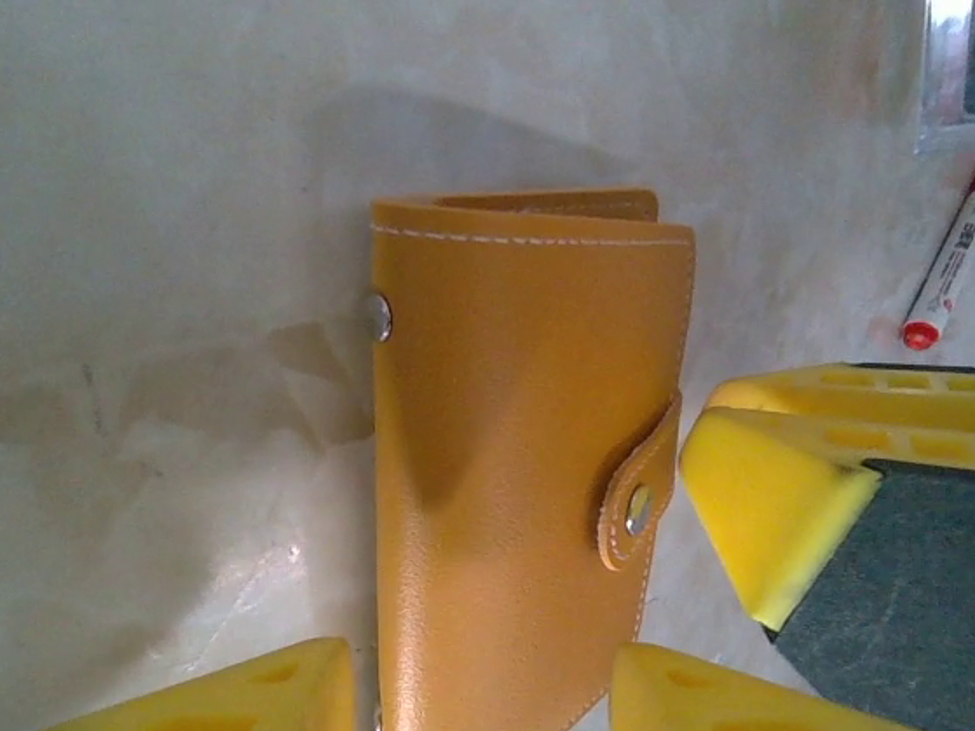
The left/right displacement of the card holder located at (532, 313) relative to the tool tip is 0.007m to the right.
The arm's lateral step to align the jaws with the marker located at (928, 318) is 0.219m to the right.
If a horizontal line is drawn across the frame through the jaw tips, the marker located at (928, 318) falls above it.
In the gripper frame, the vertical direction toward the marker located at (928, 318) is down.
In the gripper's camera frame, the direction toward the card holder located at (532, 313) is up.
